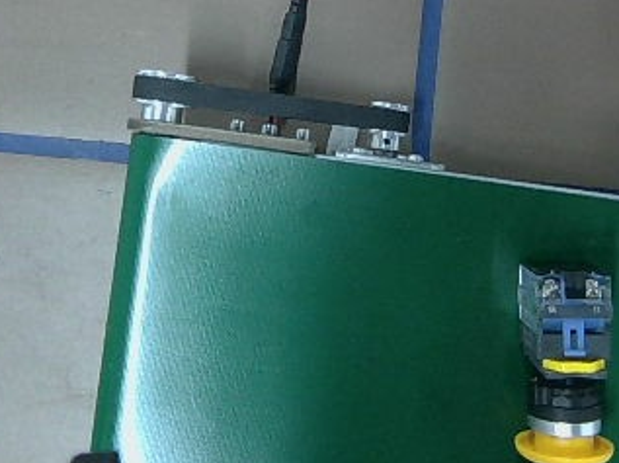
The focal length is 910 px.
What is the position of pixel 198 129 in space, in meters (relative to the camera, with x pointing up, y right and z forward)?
(0.043, -0.047, 0.380)

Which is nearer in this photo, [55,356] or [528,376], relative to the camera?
[528,376]

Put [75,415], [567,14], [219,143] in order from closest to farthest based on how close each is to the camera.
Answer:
[219,143] → [567,14] → [75,415]

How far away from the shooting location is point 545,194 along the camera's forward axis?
384 millimetres

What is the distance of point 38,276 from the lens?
463mm

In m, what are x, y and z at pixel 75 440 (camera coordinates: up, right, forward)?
(-0.105, -0.118, 0.472)

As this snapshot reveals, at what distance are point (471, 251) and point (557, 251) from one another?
0.037 m

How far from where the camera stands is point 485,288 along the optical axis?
38.9 centimetres

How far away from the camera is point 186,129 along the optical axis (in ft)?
1.247

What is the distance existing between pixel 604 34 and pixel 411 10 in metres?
0.097

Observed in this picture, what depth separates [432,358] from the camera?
0.392 meters

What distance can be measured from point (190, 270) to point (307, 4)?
14.8cm

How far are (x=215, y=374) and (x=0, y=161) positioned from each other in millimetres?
163

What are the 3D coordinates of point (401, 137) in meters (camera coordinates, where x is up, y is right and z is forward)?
(0.047, 0.046, 0.450)

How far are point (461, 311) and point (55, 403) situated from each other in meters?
0.215

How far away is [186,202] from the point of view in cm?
38.6

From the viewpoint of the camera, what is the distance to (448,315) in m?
0.391

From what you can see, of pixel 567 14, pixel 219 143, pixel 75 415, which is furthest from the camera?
pixel 75 415

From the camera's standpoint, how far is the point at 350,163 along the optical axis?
382mm

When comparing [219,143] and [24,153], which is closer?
[219,143]

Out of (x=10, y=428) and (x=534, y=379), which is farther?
(x=10, y=428)

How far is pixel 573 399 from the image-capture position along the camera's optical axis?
0.372 metres

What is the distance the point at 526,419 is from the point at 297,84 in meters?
0.189
